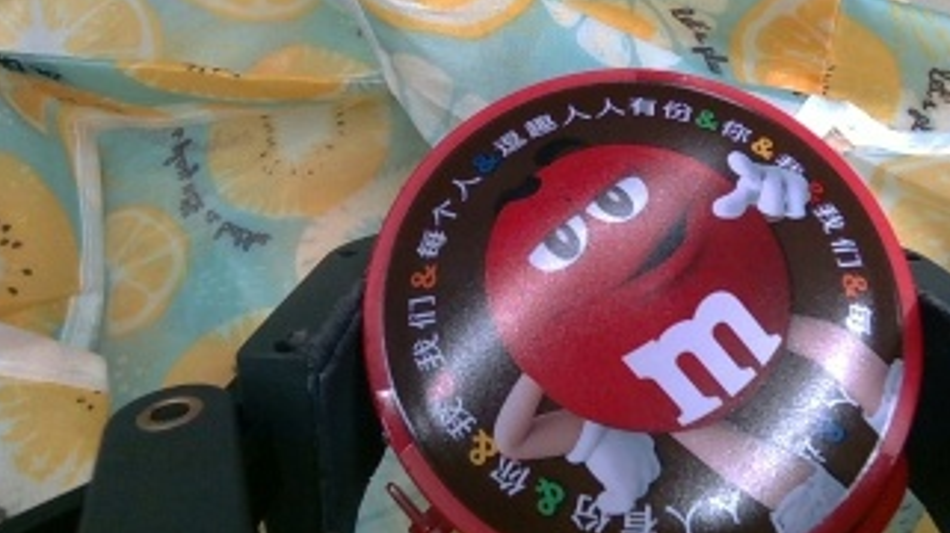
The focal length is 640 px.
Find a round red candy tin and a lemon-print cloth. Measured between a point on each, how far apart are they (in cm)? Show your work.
Round red candy tin: at (643, 327), depth: about 6.9 cm
Lemon-print cloth: at (220, 39), depth: about 16.5 cm
Offset in the image plane: about 11.4 cm
Depth offset = 16.5 - 6.9 = 9.6 cm
Distance = sqrt(offset in the image plane^2 + depth offset^2) = sqrt(11.4^2 + 9.6^2) = 14.9 cm
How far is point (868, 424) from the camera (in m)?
0.064
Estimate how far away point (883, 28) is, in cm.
13.2
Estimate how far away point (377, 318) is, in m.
0.069
